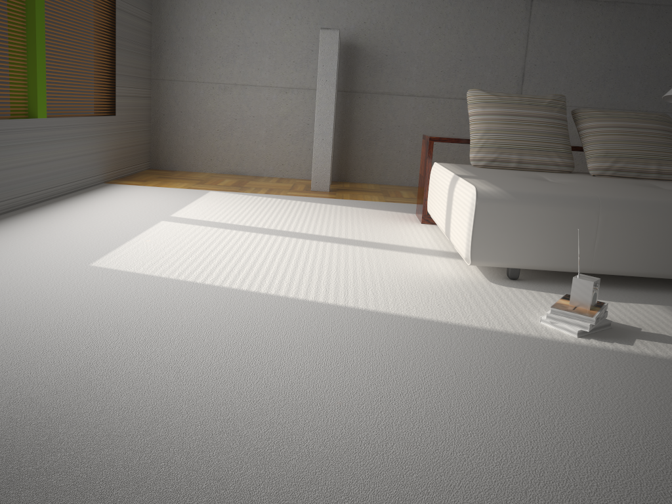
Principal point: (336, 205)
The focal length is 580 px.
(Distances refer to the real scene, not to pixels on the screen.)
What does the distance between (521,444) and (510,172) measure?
2811 mm

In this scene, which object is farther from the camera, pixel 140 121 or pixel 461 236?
pixel 140 121

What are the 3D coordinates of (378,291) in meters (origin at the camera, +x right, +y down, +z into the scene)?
(0.21, 0.43, 2.93)

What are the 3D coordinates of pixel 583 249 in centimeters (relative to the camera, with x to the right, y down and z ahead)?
(135, 24, 316)

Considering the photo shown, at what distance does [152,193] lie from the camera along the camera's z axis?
17.7ft

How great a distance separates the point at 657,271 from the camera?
10.4 ft

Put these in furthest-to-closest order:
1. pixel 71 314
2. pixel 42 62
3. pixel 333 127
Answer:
pixel 333 127, pixel 42 62, pixel 71 314

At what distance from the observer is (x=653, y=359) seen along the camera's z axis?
2289mm

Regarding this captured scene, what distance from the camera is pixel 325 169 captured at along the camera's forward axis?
243 inches

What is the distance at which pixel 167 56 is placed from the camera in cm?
694

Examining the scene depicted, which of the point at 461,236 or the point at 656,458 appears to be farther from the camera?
the point at 461,236

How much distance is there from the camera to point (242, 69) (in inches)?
273

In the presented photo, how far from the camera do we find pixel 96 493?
51.9 inches

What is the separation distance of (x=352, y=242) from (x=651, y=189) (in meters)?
1.92

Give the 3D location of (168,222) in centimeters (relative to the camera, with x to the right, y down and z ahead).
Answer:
(-121, 12, 419)

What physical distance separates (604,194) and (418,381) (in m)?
1.86

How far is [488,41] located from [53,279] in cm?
563

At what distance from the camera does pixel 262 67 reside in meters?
6.94

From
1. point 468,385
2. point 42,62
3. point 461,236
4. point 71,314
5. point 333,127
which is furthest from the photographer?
point 333,127

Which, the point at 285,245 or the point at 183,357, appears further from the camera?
the point at 285,245

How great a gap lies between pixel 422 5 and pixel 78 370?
5.97 metres

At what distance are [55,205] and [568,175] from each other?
391 centimetres

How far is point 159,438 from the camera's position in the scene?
1.55 metres
